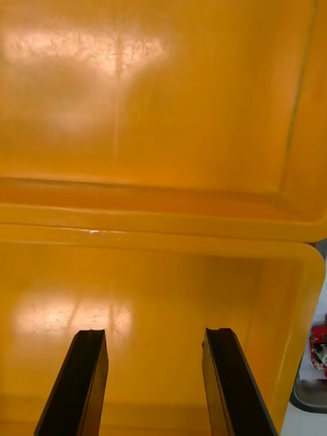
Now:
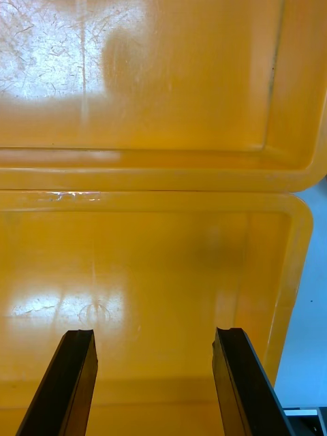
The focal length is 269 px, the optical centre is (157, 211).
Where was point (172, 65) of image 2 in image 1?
[197, 114]
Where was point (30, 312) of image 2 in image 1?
[49, 331]
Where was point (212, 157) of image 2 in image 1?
[230, 200]
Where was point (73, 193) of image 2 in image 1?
[101, 232]
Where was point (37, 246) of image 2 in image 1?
[60, 270]
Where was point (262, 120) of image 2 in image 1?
[279, 166]
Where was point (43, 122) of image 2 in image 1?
[75, 160]
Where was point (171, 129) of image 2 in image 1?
[192, 170]
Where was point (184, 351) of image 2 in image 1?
[193, 380]
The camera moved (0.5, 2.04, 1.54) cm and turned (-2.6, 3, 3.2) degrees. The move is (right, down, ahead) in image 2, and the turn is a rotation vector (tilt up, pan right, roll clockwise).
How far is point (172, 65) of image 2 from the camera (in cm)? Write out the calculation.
Match in image 1: (197, 114)
Lens distortion: small
With the camera's turn undone = (197, 114) rotated by (2.6, -3, -3.2) degrees = (177, 99)
Shift in y = 99 − 65 = 34 px
Pixels from centre = 99 − 211 = -112 px
Depth = (focal length × move down − pixels from centre × move ahead) / shift = (269 × 2.04 − (-112) × 1.54) / 34 = (548.76 − (-172.48)) / 34 = 721.24 / 34 = 21.2 cm
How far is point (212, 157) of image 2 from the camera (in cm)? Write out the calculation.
Match in image 1: (230, 200)
Lens distortion: small
With the camera's turn undone = (230, 200) rotated by (2.6, -3, -3.2) degrees = (214, 184)
Shift in y = 184 − 157 = 27 px
Pixels from centre = 184 − 211 = -27 px
Depth = (focal length × move down − pixels from centre × move ahead) / shift = (269 × 2.04 − (-27) × 1.54) / 27 = (548.76 − (-41.58)) / 27 = 590.34 / 27 = 21.9 cm
